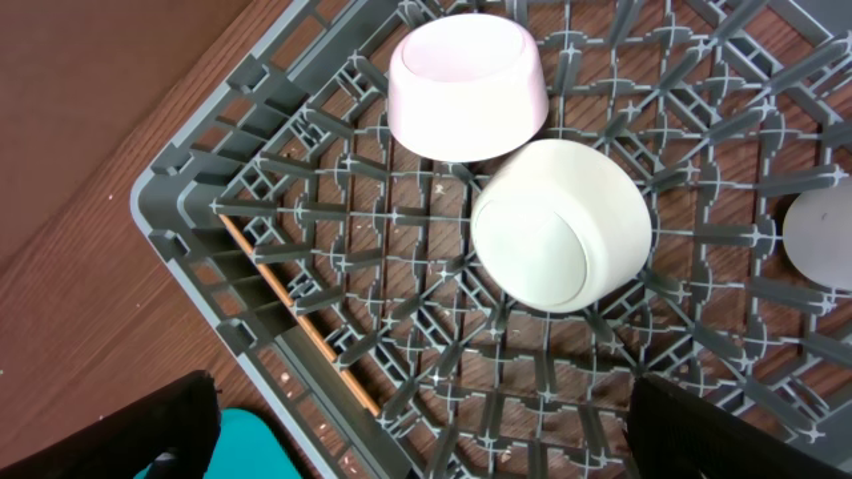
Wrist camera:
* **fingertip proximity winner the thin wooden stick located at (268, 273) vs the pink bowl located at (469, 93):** the pink bowl
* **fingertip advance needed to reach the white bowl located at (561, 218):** 15.9 centimeters
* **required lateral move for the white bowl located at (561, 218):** right
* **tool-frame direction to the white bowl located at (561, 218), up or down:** down
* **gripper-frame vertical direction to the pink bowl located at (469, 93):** up
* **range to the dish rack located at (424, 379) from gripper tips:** 30.9 centimeters
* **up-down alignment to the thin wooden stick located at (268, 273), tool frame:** down by 12.7 centimeters
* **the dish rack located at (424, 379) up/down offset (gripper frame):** down by 20.7 centimeters
